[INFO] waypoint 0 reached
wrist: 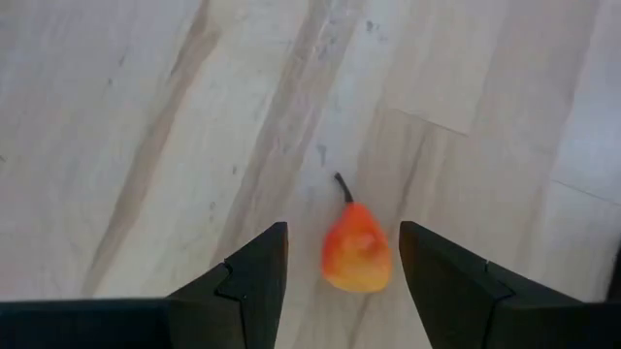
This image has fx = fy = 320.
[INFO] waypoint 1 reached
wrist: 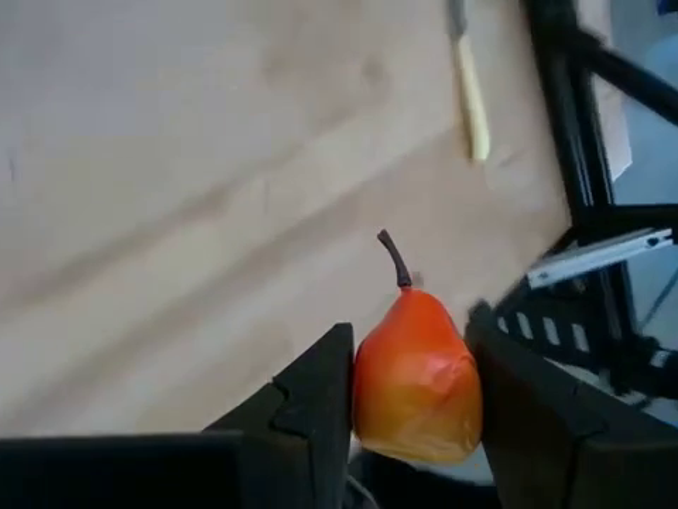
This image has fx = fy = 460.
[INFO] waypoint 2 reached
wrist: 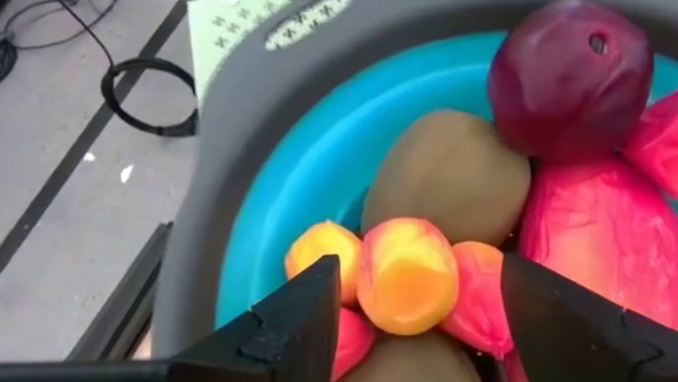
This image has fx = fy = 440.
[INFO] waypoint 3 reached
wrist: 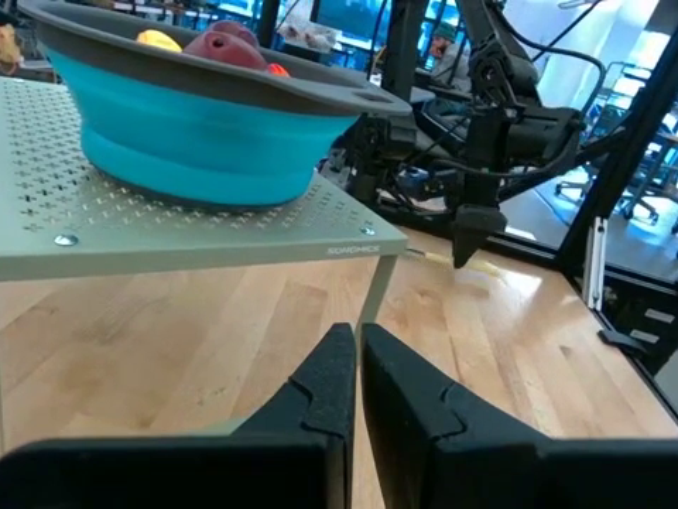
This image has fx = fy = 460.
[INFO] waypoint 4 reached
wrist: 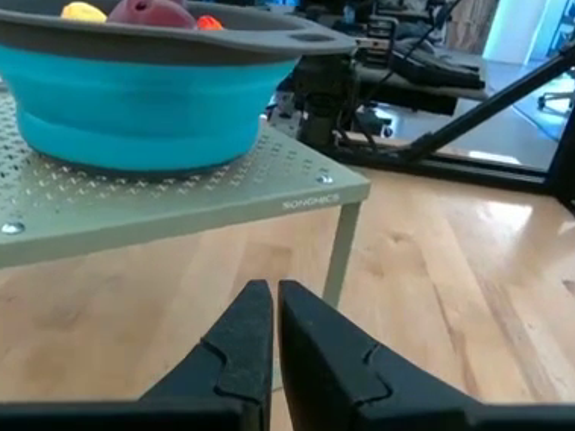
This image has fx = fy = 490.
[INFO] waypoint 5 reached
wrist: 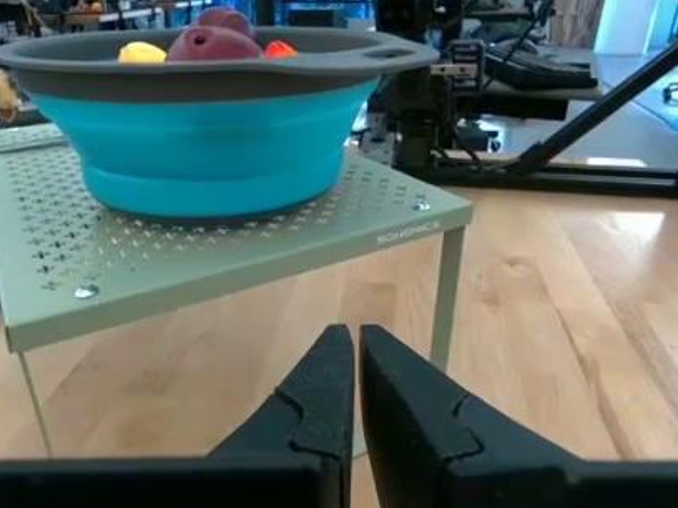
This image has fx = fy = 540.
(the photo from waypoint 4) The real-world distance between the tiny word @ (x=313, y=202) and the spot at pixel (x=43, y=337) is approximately 22.8 cm.
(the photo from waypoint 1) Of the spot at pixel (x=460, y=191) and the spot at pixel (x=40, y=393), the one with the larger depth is the spot at pixel (x=460, y=191).
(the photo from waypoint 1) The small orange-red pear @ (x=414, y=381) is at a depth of 8.6 cm.
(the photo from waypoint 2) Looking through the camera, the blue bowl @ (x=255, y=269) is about 14.3 cm away.
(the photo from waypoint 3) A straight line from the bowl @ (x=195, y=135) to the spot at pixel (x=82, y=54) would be 5.6 cm long.
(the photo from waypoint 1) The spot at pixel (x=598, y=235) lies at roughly 53.3 cm from the camera.
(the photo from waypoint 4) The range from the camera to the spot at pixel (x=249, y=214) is 25.5 cm.
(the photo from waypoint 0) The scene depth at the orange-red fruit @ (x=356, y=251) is 11.7 cm.
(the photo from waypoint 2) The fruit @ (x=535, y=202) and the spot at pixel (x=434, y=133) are 4.1 cm apart.
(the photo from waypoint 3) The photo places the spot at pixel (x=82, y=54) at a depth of 18.8 cm.
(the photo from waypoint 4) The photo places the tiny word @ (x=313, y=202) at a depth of 28.0 cm.
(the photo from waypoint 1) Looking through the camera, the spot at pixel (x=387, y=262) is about 38.3 cm away.
